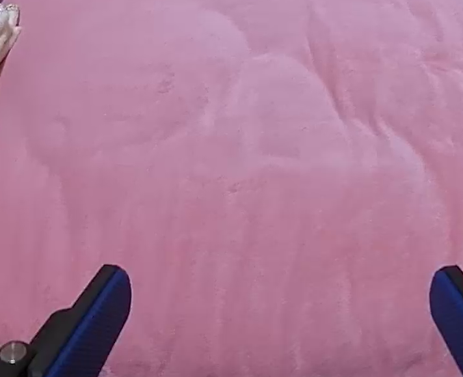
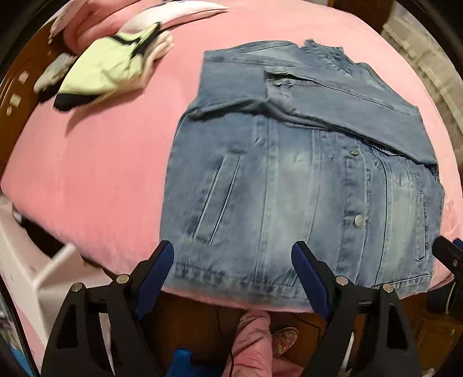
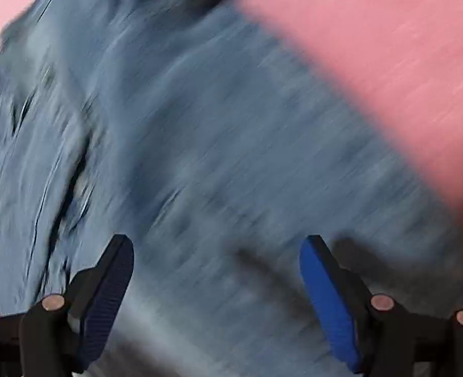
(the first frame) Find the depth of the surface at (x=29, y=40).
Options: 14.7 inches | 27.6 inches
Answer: 27.6 inches
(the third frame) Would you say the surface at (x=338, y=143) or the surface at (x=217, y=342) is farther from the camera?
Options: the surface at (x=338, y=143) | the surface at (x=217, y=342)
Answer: the surface at (x=217, y=342)
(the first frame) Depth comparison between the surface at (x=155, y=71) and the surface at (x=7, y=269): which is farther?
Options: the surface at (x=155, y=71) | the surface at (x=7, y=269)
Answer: the surface at (x=155, y=71)
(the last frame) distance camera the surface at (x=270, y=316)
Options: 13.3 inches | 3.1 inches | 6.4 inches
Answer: 6.4 inches
